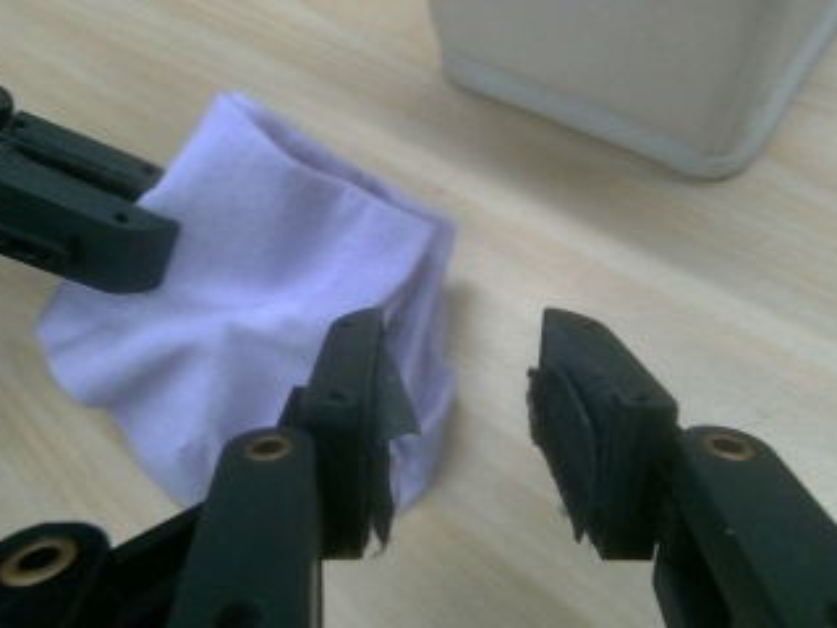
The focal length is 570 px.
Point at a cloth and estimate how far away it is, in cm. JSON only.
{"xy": [260, 296], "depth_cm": 13.8}
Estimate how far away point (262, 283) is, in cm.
13.8
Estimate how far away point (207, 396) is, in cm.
13.7
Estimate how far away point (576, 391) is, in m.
0.082
